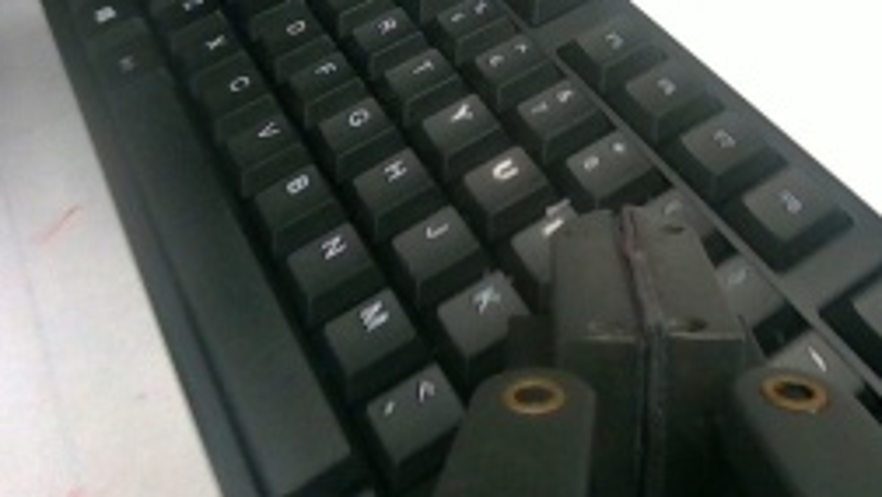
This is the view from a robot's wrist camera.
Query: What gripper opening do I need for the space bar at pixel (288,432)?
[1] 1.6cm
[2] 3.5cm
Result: [1]
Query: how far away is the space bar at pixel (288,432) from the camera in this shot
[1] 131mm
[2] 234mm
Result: [1]
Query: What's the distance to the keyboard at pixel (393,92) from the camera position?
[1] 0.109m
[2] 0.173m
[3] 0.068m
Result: [2]
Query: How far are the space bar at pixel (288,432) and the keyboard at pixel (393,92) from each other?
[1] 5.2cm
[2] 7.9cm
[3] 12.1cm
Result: [2]
